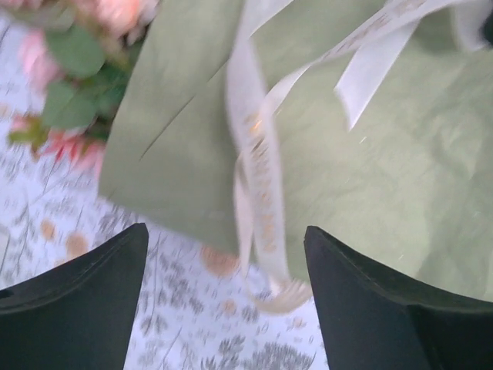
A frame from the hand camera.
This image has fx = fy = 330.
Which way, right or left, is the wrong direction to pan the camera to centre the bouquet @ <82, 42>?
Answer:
right
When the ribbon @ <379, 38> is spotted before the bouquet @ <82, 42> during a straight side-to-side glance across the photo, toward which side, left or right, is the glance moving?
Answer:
left
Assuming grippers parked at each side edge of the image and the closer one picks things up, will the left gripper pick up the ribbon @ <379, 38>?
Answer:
no
